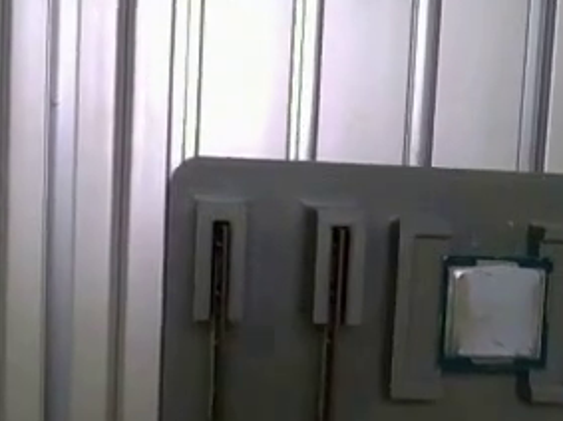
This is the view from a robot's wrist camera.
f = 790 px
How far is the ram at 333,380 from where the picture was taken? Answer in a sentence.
I'd estimate 0.256m.
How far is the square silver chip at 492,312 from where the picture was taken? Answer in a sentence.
I'd estimate 0.251m.
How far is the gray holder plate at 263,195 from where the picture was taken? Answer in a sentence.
I'd estimate 0.253m.
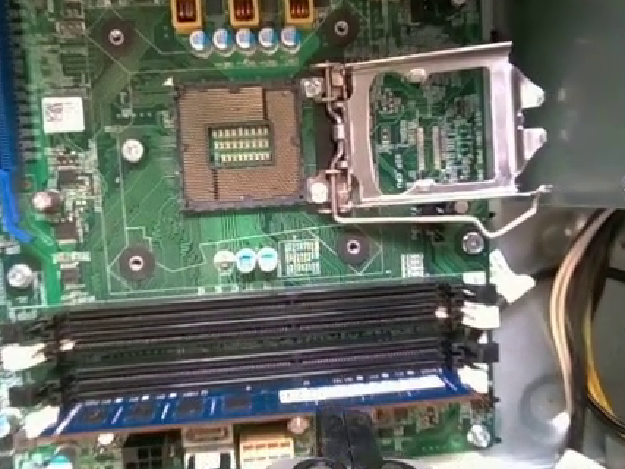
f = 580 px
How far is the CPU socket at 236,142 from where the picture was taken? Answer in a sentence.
I'd estimate 0.197m.
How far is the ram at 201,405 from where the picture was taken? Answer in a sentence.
I'd estimate 0.187m.
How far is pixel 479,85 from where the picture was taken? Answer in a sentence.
I'd estimate 0.199m.
